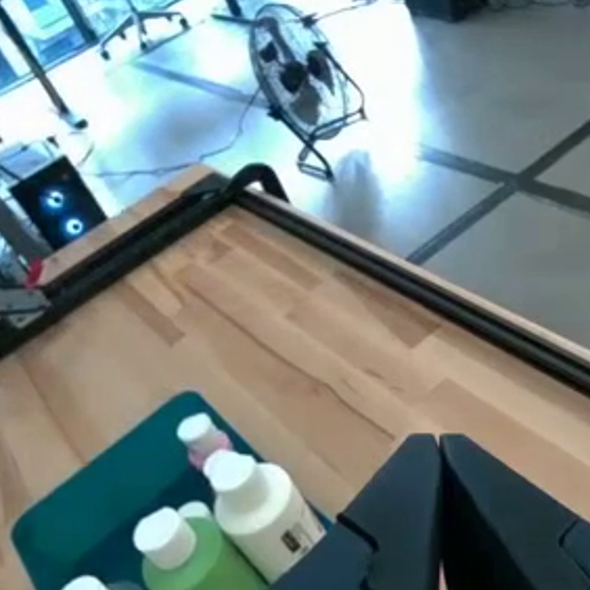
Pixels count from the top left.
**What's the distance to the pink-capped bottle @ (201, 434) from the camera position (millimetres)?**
About 511 mm from the camera.

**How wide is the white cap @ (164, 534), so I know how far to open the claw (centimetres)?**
Around 3.3 cm, I'd say.

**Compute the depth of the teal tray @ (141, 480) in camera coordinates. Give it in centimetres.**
It's roughly 60.1 cm from the lens.

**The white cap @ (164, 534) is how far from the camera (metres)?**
About 0.372 m from the camera.

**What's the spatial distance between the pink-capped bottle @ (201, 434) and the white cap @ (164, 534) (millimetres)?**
Looks like 146 mm.

